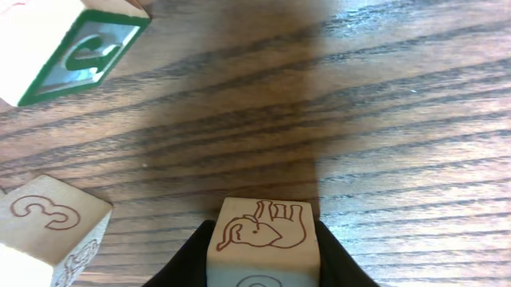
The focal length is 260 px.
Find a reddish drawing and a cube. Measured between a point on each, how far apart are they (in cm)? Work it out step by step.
Reddish drawing: at (265, 228), depth ≈ 7.9 cm
Cube: at (263, 249), depth ≈ 7.2 cm
Offset across the image ≈ 0.4 cm
Depth offset = 7.9 − 7.2 = 0.7 cm
Straight-line distance = √(offset across the image² + depth offset²) = √(0.4² + 0.7²) = 0.8 cm
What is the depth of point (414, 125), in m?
0.080
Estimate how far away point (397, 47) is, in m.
0.072
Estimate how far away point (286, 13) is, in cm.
7.1
